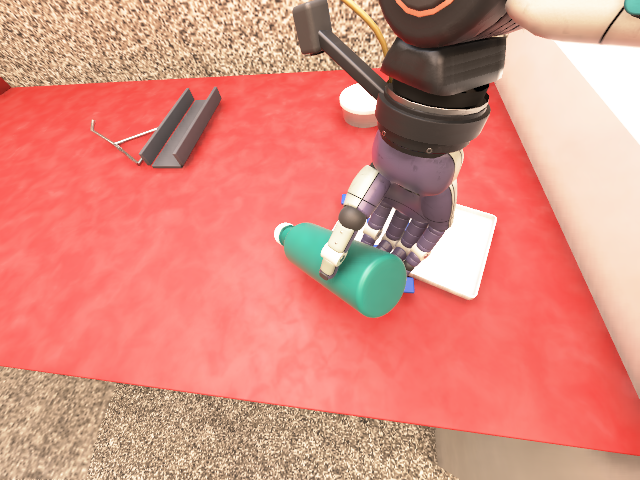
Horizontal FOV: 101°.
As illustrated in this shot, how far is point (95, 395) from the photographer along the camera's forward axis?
1.14 meters

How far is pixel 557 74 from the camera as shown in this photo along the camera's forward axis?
16.47 inches

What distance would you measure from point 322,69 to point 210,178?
58.5cm

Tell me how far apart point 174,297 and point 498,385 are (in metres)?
0.44

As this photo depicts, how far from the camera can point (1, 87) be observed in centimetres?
87.3

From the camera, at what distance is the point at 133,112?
28.35 inches

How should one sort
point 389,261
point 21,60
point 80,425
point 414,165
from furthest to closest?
point 80,425 > point 21,60 > point 389,261 > point 414,165

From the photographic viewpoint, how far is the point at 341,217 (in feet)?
0.68

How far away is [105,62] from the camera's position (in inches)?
36.24

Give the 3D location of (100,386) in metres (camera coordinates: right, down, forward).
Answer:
(-0.969, 0.647, 1.158)

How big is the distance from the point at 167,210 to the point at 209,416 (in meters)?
0.96

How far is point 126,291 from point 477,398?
1.658 ft

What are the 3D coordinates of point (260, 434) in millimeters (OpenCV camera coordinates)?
(-228, 745, 1004)

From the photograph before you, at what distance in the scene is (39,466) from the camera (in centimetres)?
102.0

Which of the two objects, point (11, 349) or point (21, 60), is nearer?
point (11, 349)

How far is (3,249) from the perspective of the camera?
490mm

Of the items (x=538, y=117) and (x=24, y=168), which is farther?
(x=24, y=168)

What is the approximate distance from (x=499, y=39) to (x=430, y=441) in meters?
1.19

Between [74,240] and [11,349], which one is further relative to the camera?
[74,240]

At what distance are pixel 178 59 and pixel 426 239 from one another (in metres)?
1.05

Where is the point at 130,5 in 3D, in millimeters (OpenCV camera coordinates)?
(-558, -691, 772)

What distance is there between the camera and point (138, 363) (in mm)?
351

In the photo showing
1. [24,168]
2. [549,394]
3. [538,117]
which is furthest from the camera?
[24,168]
